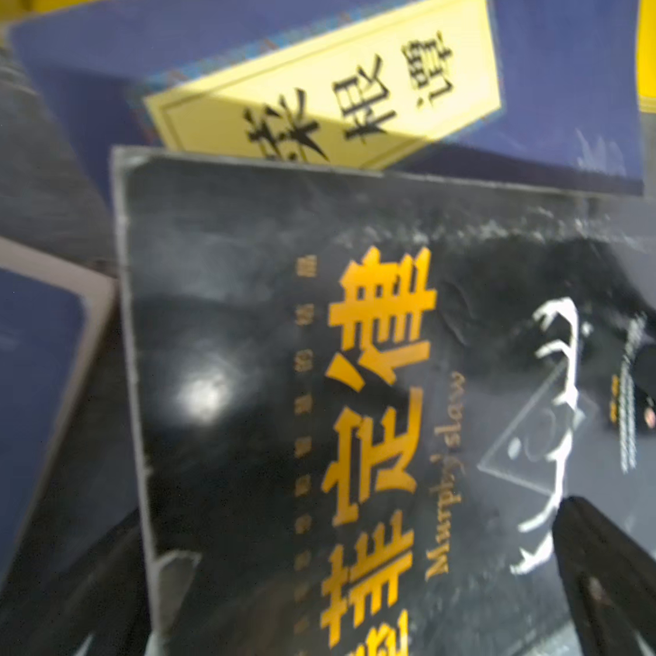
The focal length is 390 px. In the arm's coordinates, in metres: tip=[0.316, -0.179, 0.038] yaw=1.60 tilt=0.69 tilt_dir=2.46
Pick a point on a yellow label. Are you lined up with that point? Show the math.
Yellow label: pixel (358, 94)
Going straight down, the gripper lands at: (353, 528)
Error right in the picture ~ -0.003 m
Error up in the picture ~ 0.094 m
Picture right, in the arm's axes = (cos(yaw), sin(yaw)) = (cos(1.60), sin(1.60)) = (-0.029, 1.000)
Picture up, in the arm's axes = (-sin(yaw), cos(yaw)) = (-1.000, -0.029)
Move = error right * picture right + error up * picture up = -0.003 * (-0.029, 1.000) + 0.094 * (-1.000, -0.029) = (-0.094, -0.006) m
Target = tip + move = (0.316, -0.179) + (-0.094, -0.006) = (0.222, -0.185) m
Distance to move = sqrt((-0.094)**2 + (-0.006)**2) = 0.094 m
Lined up (within 0.02 m)? 0.094 >= 0.02, so no
